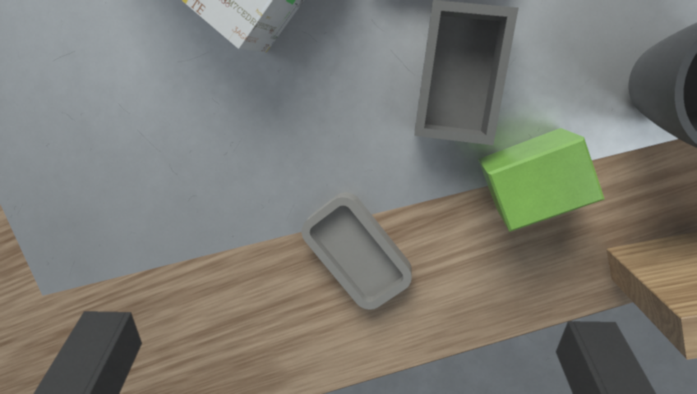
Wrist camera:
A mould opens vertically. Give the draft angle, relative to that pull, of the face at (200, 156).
90 deg
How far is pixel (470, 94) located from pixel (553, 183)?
0.073 metres
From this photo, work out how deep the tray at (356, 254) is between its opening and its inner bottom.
0.008 metres
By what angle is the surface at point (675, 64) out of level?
87 deg
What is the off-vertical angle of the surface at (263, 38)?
0 deg
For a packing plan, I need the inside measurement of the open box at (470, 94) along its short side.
0.035 metres
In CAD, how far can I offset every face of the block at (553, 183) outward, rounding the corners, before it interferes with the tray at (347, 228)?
0.066 metres
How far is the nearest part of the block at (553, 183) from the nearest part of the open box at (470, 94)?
0.010 metres
